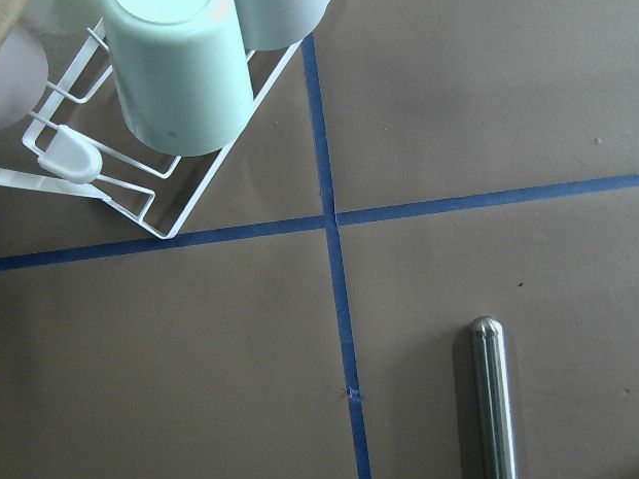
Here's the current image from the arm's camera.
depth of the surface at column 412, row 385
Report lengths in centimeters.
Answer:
36.2 cm
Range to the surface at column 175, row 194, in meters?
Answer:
0.360 m
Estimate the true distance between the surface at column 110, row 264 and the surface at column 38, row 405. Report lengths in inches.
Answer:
4.8 in
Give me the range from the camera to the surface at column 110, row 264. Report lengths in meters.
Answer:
0.363 m
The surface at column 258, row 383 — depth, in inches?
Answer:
14.3 in
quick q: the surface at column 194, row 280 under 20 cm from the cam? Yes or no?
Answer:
no
